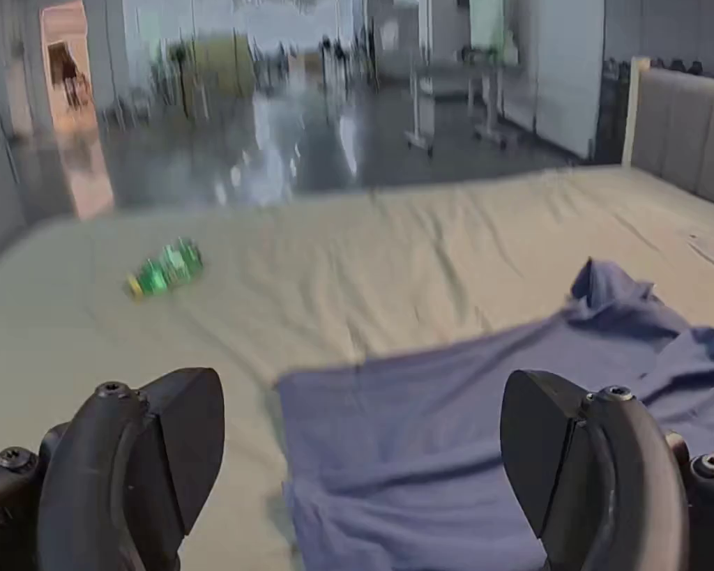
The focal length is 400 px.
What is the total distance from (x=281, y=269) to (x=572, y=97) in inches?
119.65

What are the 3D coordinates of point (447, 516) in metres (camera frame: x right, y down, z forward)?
(0.084, 0.229, 0.346)

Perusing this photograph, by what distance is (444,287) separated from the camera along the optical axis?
0.68m

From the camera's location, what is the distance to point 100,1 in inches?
180.30

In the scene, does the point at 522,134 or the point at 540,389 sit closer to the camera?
the point at 540,389

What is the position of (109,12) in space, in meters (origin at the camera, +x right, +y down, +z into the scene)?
(-4.329, -4.360, 4.744)

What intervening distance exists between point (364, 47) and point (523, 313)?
747.5 centimetres

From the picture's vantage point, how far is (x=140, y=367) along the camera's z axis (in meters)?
0.53

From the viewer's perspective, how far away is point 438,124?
408.5 cm

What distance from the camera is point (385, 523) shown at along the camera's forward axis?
34.4cm

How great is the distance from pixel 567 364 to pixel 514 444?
0.46 m

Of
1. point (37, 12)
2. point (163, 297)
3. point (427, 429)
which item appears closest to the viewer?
point (427, 429)

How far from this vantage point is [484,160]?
2.88 m

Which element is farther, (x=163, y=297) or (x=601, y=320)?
(x=163, y=297)

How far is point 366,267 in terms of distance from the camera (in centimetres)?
74.4

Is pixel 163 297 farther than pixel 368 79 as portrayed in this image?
No

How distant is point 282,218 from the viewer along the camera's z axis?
95.1 centimetres

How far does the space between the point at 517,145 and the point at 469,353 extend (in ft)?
10.78

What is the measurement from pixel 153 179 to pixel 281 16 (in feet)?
16.31

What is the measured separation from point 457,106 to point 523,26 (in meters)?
1.91

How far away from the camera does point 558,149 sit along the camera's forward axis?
3.08 m

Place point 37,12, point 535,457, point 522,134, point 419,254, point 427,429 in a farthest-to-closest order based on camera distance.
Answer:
1. point 37,12
2. point 522,134
3. point 419,254
4. point 427,429
5. point 535,457

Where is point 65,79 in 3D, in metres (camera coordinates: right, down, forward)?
(-5.210, -3.287, 5.072)
